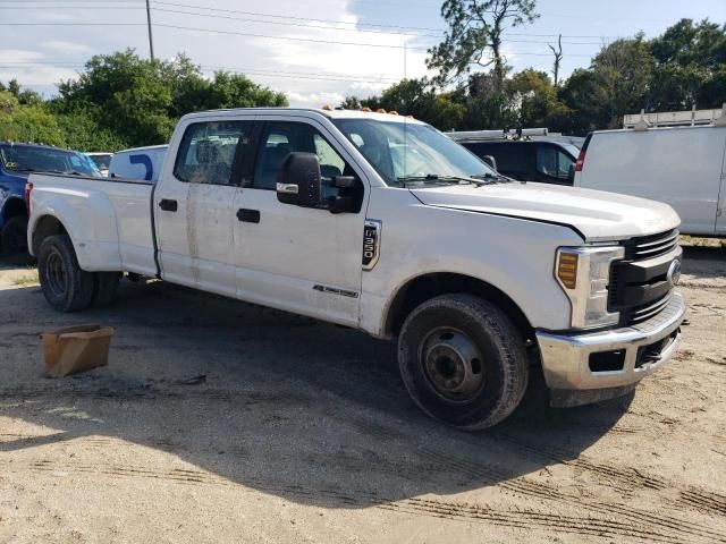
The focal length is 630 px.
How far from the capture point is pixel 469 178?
15.3 ft

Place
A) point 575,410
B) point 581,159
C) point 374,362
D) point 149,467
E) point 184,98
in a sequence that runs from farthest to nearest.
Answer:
point 184,98 > point 581,159 > point 374,362 > point 575,410 > point 149,467

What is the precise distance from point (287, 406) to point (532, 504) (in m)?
1.86

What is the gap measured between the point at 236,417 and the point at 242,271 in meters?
1.27

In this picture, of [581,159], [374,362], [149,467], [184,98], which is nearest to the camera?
[149,467]

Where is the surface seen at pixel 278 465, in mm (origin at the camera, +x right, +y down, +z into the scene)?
(-481, 1100, 3588)

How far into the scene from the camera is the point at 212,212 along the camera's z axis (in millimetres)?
5145

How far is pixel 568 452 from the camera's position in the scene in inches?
148

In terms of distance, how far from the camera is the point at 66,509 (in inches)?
123

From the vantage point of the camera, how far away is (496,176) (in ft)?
16.6

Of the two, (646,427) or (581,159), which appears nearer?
(646,427)

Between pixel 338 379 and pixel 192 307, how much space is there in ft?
9.54

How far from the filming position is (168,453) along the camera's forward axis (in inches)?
146

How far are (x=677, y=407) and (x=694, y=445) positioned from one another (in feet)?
1.86

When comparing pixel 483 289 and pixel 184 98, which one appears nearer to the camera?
pixel 483 289

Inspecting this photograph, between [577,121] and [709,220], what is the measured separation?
27.3 meters

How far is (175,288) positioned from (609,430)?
587 centimetres

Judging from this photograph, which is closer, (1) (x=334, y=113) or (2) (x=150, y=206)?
(1) (x=334, y=113)

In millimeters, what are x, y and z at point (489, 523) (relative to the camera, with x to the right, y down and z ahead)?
(614, 1220, 3062)

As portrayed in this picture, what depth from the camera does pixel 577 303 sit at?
342 centimetres

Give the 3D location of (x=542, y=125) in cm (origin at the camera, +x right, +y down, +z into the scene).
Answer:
(1034, -845, 3628)

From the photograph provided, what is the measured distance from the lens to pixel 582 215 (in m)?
3.64

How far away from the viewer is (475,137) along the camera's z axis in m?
14.0
